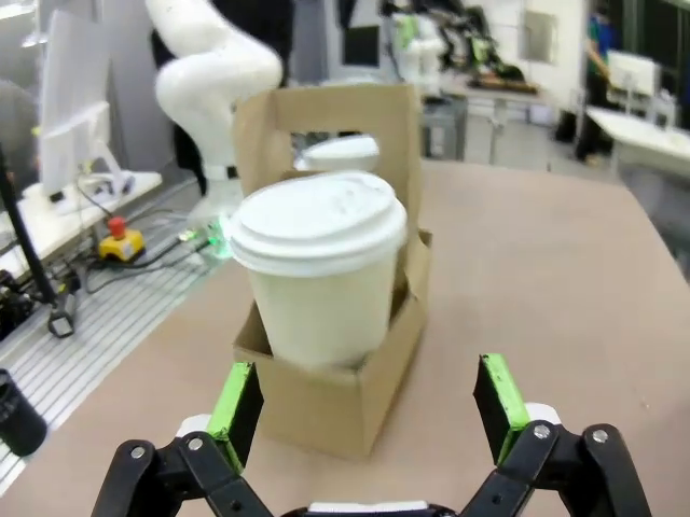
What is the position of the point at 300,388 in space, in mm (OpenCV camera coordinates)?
(-25, 70, 220)

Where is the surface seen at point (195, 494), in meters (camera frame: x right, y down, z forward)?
(-0.041, 0.063, 0.090)

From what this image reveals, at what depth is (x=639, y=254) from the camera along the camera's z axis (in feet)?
1.435

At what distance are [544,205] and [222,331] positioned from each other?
1.710ft

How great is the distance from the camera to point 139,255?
80.5cm

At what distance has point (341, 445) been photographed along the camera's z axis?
0.241m

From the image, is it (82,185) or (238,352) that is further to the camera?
(82,185)

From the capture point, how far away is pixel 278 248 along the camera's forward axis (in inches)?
6.61

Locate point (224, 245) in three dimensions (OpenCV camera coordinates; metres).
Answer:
(-0.235, -0.043, 0.750)

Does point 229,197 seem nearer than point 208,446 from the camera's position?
No

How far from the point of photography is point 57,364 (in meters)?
0.530

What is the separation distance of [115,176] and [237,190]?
485mm

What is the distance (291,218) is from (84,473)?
0.264 m

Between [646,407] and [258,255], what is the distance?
0.324 m

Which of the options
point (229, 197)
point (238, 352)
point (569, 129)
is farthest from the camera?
point (569, 129)

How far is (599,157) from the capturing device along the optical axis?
367.2 cm

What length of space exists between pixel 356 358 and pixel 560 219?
0.472m

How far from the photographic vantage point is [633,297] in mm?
363

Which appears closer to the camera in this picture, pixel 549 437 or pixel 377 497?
pixel 549 437

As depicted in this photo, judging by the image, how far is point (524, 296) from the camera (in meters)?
0.387

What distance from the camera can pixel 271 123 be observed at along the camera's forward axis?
22.1 centimetres

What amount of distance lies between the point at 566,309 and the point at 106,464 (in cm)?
45.0

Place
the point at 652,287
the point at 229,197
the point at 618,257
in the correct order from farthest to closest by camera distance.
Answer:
1. the point at 229,197
2. the point at 618,257
3. the point at 652,287
